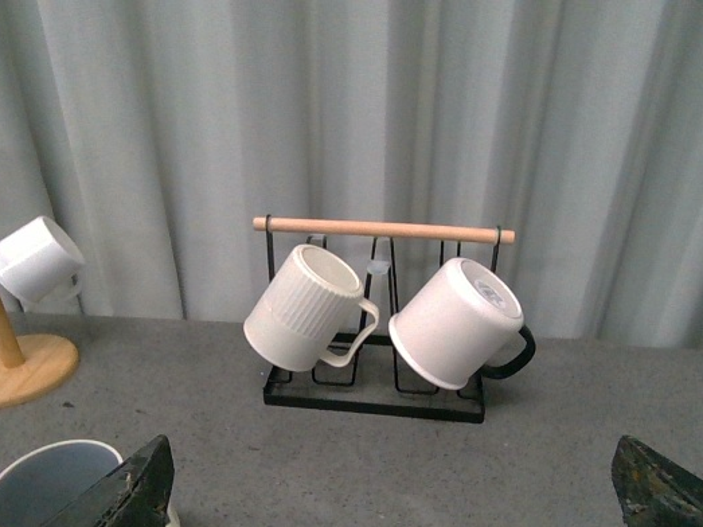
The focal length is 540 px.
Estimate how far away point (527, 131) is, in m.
0.587
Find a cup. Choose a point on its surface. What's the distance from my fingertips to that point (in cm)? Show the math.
Where the fingertips would meet: pixel (380, 449), depth ≈ 10.0 cm
Cup: pixel (291, 328), depth ≈ 48.6 cm
Forward = object depth - fingertip depth = 48.6 - 10.0 = 38.6 cm
Right of the fingertips ≈ -5.1 cm
Down from the fingertips ≈ -2.3 cm
Total distance = √(forward² + right² + down²) = √(38.6² + (-5.1)² + (-2.3)²) = 39.0 cm
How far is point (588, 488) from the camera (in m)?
0.459
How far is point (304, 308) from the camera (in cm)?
47.6
